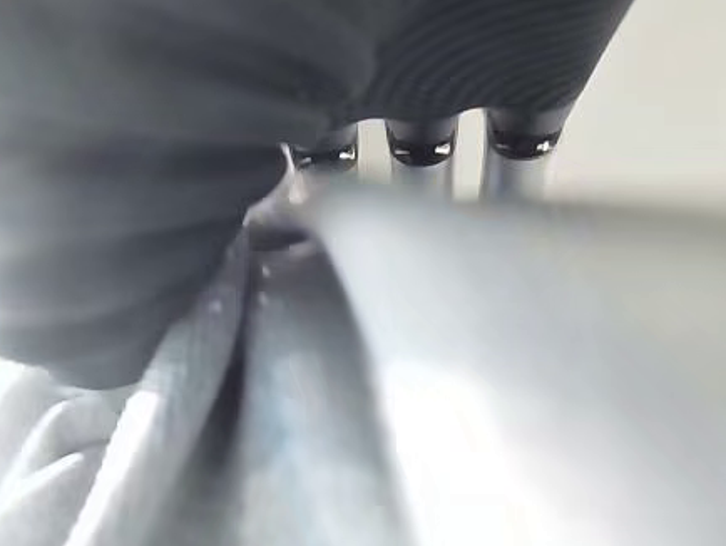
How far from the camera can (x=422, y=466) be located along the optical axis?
0.333ft

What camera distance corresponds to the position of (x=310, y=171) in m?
0.14

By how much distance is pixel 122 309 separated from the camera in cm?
8.4

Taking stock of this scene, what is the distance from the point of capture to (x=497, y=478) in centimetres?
10.3

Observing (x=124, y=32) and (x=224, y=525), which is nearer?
(x=124, y=32)

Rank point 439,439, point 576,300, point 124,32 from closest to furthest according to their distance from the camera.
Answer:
point 124,32, point 439,439, point 576,300

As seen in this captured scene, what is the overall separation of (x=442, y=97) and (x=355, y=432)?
0.06 meters

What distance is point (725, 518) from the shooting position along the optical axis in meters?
0.10

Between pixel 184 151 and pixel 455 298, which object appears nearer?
pixel 184 151

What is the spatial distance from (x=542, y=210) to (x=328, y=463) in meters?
0.09

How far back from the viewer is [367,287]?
12.5 centimetres

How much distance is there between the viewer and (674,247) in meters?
0.15

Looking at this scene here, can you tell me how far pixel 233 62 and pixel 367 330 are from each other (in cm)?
7.1

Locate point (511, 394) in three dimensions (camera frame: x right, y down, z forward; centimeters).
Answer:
(3.2, 2.7, 11.5)

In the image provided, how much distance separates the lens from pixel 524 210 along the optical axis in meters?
0.15

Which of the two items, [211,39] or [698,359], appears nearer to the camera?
[211,39]

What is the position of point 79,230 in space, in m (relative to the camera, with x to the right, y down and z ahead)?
(-0.036, -0.005, 0.069)

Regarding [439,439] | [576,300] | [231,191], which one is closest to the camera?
[231,191]

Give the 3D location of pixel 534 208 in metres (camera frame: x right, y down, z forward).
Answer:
(0.048, -0.018, 0.148)

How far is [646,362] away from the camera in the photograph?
0.411 ft

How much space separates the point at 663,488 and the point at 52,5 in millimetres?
125

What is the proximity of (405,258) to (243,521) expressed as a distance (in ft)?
0.23

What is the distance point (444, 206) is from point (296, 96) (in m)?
0.08
